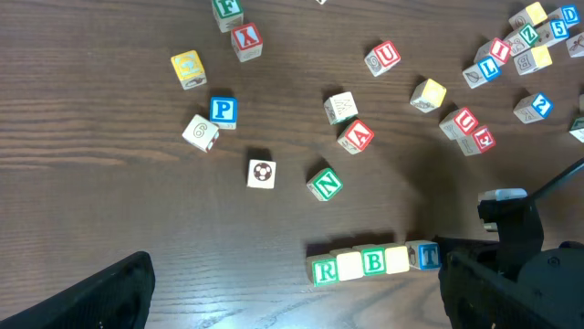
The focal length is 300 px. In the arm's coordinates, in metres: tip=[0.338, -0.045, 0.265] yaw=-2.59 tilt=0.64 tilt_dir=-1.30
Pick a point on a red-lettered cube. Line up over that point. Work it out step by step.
Red-lettered cube: pixel (358, 135)
Spot straight below the gripper: (247, 227)
Error right in the picture ≈ 0.130 m
Error up in the picture ≈ 0.112 m
Picture right, in the arm's axes = (cos(yaw), sin(yaw)) = (cos(-2.59), sin(-2.59)) = (-0.852, -0.524)
Picture up, in the arm's axes = (-sin(yaw), cos(yaw)) = (0.524, -0.852)
Move = error right × picture right + error up × picture up = 0.130 × (-0.852, -0.524) + 0.112 × (0.524, -0.852) = (-0.052, -0.164) m
Goal = tip + move = (0.338, -0.045) + (-0.052, -0.164) = (0.286, -0.209) m
Distance to move = √((-0.052)² + (-0.164)²) = 0.172 m
Lined up already (within 0.02 m)? 0.172 ≥ 0.02, so no
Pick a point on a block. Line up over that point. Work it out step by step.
Block: pixel (187, 65)
Spot straight below the gripper: (247, 227)
Error right in the picture ≈ -0.076 m
Error up in the picture ≈ 0.183 m
Picture right, in the arm's axes = (cos(yaw), sin(yaw)) = (cos(-2.59), sin(-2.59)) = (-0.852, -0.524)
Picture up, in the arm's axes = (-sin(yaw), cos(yaw)) = (0.524, -0.852)
Move = error right × picture right + error up × picture up = -0.076 × (-0.852, -0.524) + 0.183 × (0.524, -0.852) = (0.161, -0.116) m
Goal = tip + move = (0.338, -0.045) + (0.161, -0.116) = (0.499, -0.161) m
Distance to move = √(0.161² + (-0.116)²) = 0.198 m
Lined up already (within 0.02 m)? 0.198 ≥ 0.02, so no
